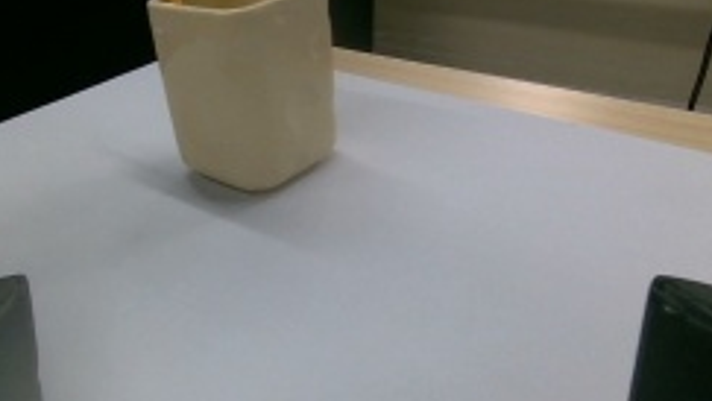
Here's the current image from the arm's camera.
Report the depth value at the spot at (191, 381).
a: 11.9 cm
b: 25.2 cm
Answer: b
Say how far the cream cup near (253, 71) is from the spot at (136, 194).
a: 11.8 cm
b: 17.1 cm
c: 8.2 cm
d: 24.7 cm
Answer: a
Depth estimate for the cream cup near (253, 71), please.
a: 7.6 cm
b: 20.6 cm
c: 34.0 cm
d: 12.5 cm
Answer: c
